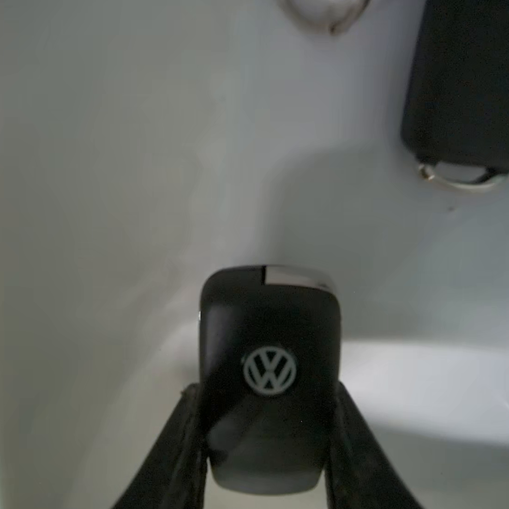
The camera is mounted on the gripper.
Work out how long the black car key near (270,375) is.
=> 0.059 m
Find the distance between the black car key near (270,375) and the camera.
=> 0.078 m
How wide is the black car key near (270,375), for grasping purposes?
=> 0.034 m
